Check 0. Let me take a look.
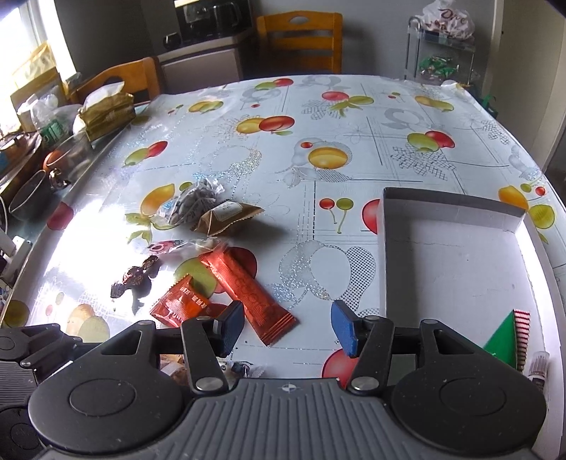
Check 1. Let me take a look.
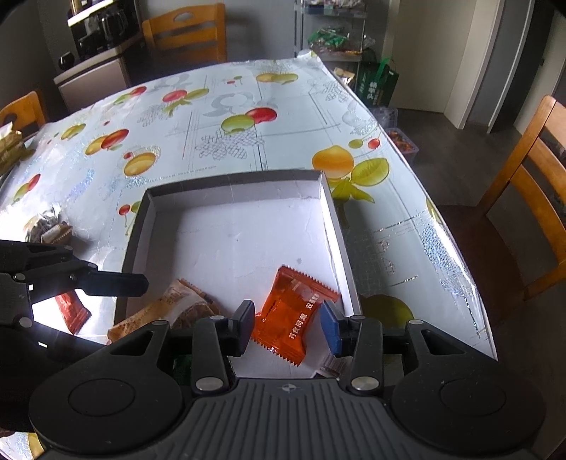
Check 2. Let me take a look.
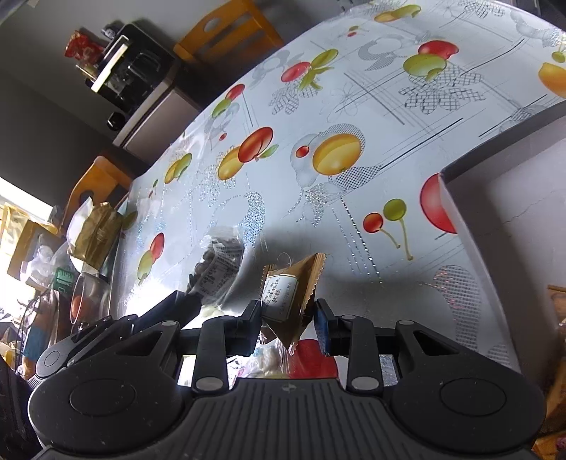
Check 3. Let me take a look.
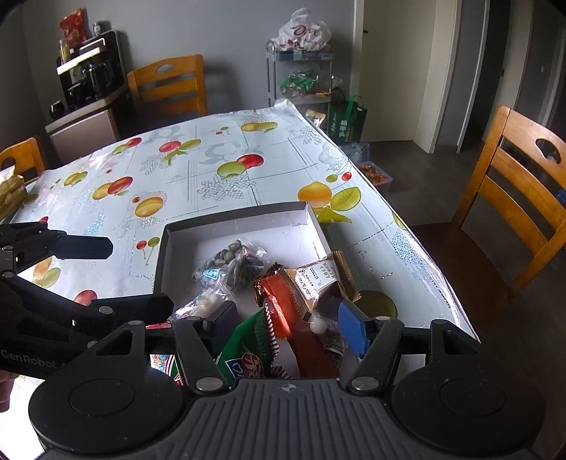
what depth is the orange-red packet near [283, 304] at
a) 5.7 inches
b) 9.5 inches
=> b) 9.5 inches
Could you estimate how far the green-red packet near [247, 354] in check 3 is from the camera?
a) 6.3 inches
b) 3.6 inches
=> a) 6.3 inches
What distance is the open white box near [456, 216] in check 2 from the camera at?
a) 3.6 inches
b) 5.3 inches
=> b) 5.3 inches
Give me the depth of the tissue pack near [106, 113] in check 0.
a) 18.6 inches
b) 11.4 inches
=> a) 18.6 inches
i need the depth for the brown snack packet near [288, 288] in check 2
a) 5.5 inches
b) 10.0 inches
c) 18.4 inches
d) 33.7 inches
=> a) 5.5 inches
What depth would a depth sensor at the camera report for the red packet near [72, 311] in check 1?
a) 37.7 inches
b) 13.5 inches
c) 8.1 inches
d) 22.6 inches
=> c) 8.1 inches
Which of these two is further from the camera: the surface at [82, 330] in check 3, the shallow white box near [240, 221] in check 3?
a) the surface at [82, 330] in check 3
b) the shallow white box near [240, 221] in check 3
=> b) the shallow white box near [240, 221] in check 3
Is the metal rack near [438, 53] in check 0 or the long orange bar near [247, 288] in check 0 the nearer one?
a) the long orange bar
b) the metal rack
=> a) the long orange bar
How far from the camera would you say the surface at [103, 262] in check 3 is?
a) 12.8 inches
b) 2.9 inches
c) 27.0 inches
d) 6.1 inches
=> a) 12.8 inches
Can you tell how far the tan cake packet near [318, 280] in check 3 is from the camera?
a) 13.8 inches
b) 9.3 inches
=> b) 9.3 inches
